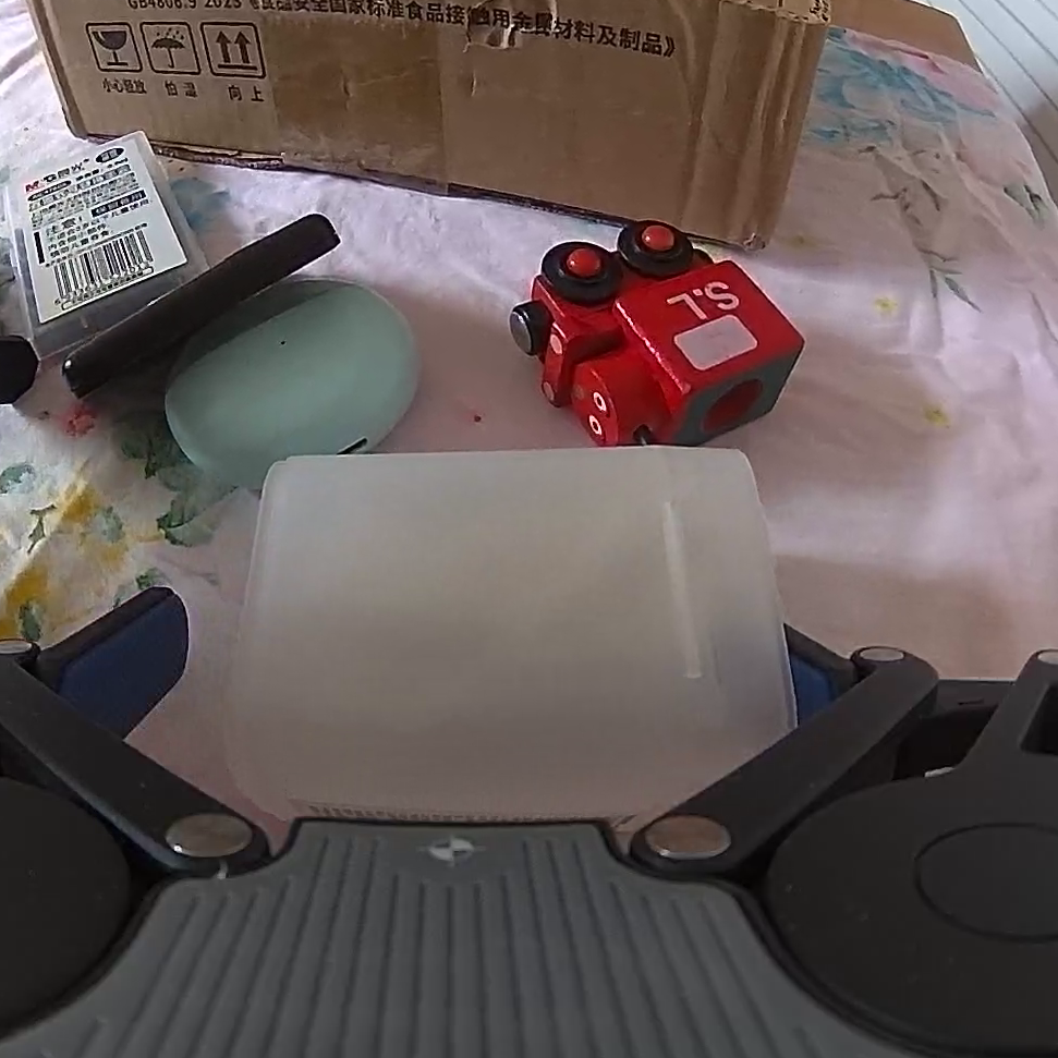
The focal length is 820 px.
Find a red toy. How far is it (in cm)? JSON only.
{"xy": [663, 341], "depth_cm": 16.8}
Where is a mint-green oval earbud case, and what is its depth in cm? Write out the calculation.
Location: (312, 366)
Endpoints: (167, 421), (411, 335)
Size in pixels = √((411 − 167)² + (421 − 335)²) = 259 px
Actual size ≈ 5.8 cm
Distance from the camera = focal length × actual size ÷ size in pixels = 820 × 5.8 ÷ 259 = 18.4 cm
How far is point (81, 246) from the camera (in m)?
0.219
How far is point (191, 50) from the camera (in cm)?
22.5
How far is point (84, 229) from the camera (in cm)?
22.4
